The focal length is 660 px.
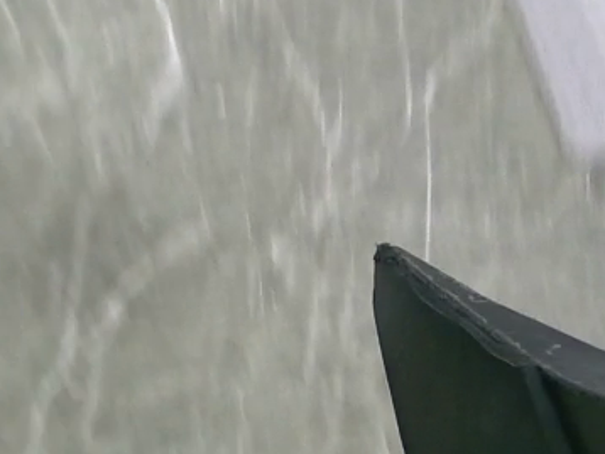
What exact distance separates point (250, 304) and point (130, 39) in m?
0.221

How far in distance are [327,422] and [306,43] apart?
1.048 ft

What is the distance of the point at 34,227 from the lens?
1.344ft

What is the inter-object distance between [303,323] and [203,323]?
81mm

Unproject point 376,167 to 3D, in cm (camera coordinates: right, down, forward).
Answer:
(6.2, -5.2, 58.8)

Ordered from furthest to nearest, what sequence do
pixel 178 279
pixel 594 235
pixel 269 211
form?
1. pixel 594 235
2. pixel 269 211
3. pixel 178 279

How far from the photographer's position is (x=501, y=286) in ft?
2.056

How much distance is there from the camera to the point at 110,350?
1.364 ft

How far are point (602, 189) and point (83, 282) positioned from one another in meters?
0.577

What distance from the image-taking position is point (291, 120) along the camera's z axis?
1.805 ft

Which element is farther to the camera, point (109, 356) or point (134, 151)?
point (134, 151)

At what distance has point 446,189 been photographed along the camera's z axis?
62.7cm

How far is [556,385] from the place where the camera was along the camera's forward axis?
8.0 cm

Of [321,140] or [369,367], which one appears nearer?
[369,367]

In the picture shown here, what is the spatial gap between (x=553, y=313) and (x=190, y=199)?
0.371 metres

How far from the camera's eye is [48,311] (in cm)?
40.0

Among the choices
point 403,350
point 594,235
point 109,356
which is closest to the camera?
point 403,350

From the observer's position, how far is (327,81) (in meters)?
0.587

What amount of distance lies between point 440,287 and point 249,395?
36.3 centimetres

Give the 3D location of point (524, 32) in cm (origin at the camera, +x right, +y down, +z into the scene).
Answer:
(24.9, -22.1, 77.3)

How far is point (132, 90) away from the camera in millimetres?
477

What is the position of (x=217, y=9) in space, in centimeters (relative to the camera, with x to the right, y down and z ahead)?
(-7.1, -18.4, 54.4)

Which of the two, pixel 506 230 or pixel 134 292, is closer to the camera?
pixel 134 292
